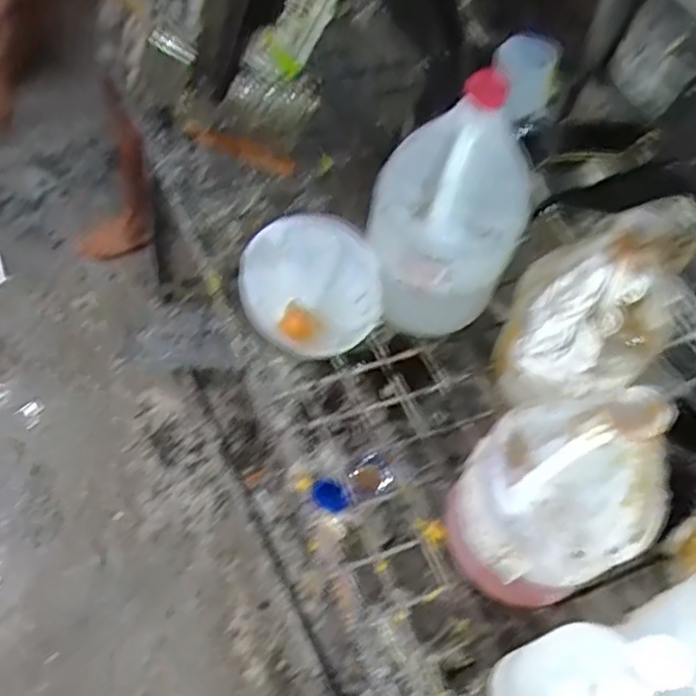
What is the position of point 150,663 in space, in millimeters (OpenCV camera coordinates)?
(-398, 637, 1279)

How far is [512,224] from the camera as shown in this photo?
0.704m

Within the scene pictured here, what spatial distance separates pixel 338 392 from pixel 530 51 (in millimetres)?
559

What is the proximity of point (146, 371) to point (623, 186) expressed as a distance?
112.8 centimetres

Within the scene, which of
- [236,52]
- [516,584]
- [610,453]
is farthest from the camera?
[236,52]

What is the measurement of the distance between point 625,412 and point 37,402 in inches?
59.69

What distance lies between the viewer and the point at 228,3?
698 millimetres

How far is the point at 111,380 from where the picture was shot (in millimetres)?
1593

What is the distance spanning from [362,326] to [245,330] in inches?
5.74

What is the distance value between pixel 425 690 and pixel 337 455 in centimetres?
25.1

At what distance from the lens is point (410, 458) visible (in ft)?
2.412

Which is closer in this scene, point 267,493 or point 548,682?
point 548,682

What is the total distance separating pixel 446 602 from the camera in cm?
66.0

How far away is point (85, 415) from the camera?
1573 millimetres

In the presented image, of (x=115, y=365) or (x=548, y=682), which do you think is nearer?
(x=548, y=682)

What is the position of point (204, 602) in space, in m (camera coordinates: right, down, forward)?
(-0.303, 0.536, 1.338)

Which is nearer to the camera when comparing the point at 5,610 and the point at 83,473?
the point at 5,610

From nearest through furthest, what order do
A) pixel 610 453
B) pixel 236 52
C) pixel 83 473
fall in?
pixel 610 453 < pixel 236 52 < pixel 83 473

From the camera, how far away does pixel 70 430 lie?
155.5 cm

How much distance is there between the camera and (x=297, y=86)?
0.868m

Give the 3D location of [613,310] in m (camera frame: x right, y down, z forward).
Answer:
(0.250, -0.035, 0.596)

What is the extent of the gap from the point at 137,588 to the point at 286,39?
3.610 ft

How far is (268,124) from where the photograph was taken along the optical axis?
0.884 metres
